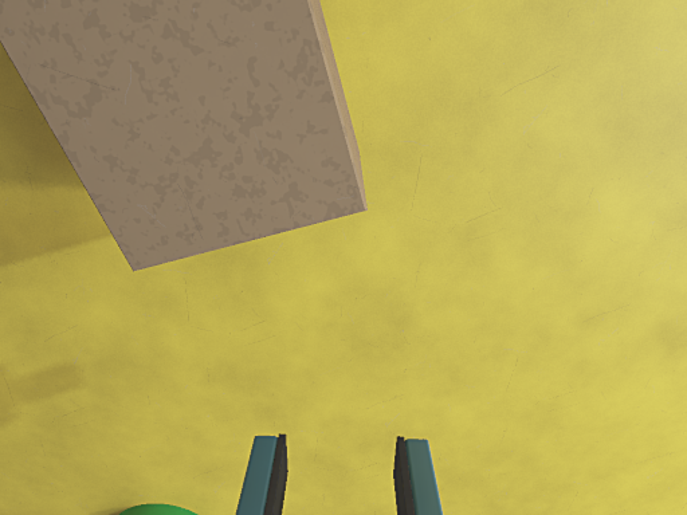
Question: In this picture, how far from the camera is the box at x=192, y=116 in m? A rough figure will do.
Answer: roughly 0.13 metres

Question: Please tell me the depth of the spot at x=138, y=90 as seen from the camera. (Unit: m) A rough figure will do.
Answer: roughly 0.13 metres

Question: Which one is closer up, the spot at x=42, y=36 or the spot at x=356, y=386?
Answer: the spot at x=42, y=36

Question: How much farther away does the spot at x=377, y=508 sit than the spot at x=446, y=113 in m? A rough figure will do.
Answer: roughly 0.15 metres

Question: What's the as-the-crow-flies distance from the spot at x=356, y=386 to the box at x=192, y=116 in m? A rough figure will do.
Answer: roughly 0.22 metres

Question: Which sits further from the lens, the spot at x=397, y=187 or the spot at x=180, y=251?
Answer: the spot at x=397, y=187

